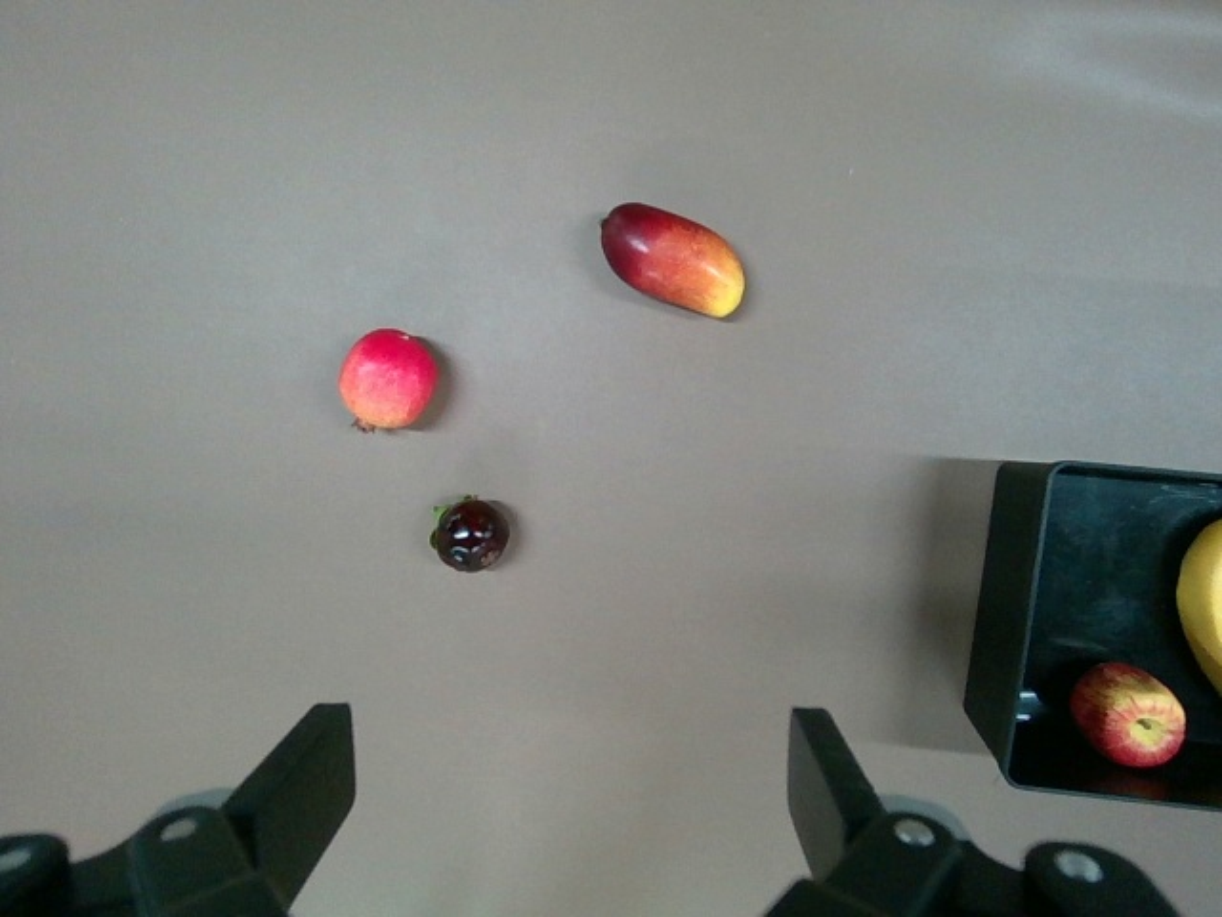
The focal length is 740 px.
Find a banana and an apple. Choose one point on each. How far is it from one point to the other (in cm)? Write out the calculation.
Banana: pixel (1194, 597), depth ≈ 58.5 cm
Apple: pixel (1121, 707), depth ≈ 57.1 cm
Offset in the image plane ≈ 10.8 cm
Depth offset = 58.5 − 57.1 = 1.4 cm
Straight-line distance = √(offset in the image plane² + depth offset²) = √(10.8² + 1.4²) = 10.9 cm
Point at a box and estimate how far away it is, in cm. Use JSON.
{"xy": [1089, 539], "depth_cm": 61.6}
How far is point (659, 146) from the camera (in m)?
0.600
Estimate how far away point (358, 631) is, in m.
0.666
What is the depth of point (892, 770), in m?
0.649
